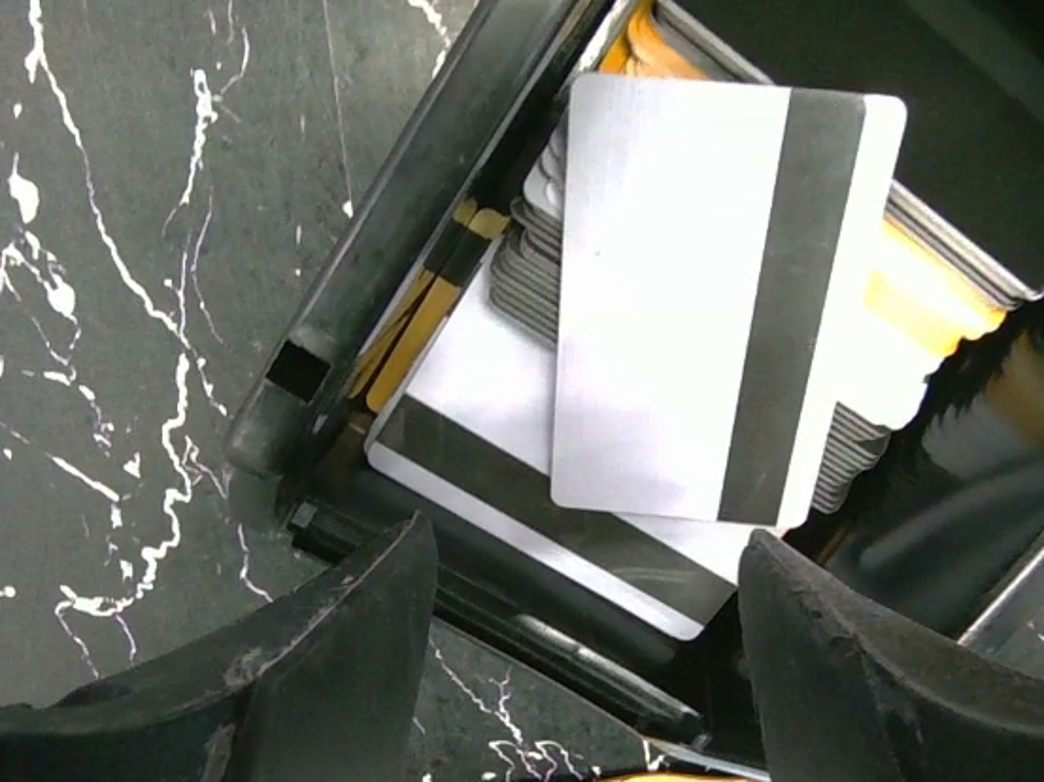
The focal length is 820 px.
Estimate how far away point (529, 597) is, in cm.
17.5
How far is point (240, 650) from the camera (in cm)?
8.9
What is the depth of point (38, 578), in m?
0.208
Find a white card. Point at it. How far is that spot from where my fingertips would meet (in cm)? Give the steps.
Where the fingertips would meet: at (580, 543), depth ≈ 14.9 cm
White card: at (727, 172), depth ≈ 14.0 cm
Forward = object depth − fingertip depth = 14.0 − 14.9 = -0.9 cm
Right of the fingertips ≈ 2.6 cm
Down from the fingertips ≈ -6.5 cm
Total distance = √(forward² + right² + down²) = √((-0.9)² + 2.6² + (-6.5)²) = 7.1 cm
